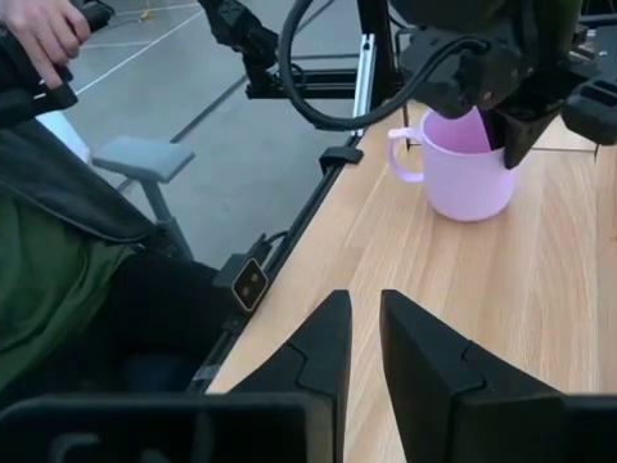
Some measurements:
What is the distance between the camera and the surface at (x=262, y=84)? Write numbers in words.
Seventy-nine centimetres

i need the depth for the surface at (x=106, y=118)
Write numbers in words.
Three hundred eleven centimetres

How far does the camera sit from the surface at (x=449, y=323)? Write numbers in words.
Thirty-two centimetres

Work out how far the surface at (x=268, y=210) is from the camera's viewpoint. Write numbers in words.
One hundred ninety-one centimetres

